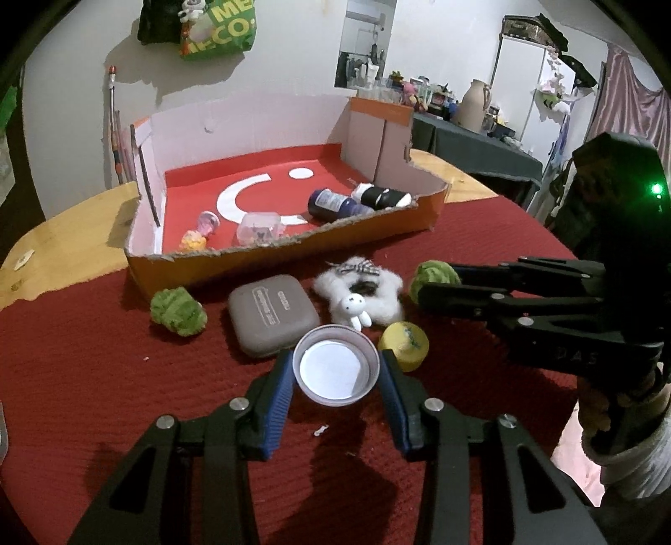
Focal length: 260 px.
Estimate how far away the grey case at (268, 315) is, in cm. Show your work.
Actual span ≈ 4.7 cm
Edges: (234, 329), (310, 300)
Apparent span = √((310 − 234)² + (329 − 300)²) = 81 px
Depth = focal length × actual span / apparent span = 260 × 4.7 / 81 = 15.1 cm
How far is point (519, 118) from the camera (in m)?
1.19
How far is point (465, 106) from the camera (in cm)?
95.3
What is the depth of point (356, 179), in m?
0.32
